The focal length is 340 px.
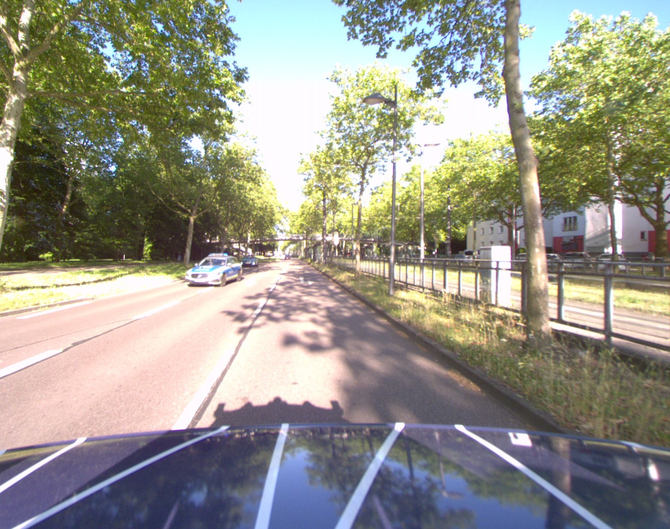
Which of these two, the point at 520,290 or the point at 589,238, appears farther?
the point at 589,238

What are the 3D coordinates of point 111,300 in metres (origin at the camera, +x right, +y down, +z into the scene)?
(-8.37, 1.38, 11.58)

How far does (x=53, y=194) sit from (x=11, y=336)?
2412 centimetres

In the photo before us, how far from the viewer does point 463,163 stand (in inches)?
1143

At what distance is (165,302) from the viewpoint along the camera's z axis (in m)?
11.4

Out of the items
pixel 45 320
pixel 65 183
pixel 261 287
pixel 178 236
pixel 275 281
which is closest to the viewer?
pixel 45 320

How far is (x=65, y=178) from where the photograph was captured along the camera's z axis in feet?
82.7

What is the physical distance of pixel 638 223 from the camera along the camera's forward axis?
44.0 metres

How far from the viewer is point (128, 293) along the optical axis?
13.8 metres

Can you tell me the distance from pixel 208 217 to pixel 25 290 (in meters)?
42.5

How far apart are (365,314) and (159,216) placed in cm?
3915

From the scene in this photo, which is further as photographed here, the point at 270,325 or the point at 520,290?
the point at 520,290

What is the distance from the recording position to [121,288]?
14497mm

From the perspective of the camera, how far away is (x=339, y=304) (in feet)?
35.8

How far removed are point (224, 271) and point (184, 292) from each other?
7.81ft

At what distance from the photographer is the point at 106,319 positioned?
330 inches

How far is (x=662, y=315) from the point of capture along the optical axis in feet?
30.5

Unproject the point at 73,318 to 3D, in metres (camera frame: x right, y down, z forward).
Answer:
(-7.19, 1.50, 8.37)

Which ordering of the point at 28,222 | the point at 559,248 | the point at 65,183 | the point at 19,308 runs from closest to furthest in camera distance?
1. the point at 19,308
2. the point at 28,222
3. the point at 65,183
4. the point at 559,248

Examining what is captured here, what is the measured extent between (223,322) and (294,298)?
4.62 metres

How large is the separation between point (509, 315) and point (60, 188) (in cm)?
3627

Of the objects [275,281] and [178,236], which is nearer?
[275,281]

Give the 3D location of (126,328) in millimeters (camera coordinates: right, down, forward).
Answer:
(-4997, 1532, 7486)
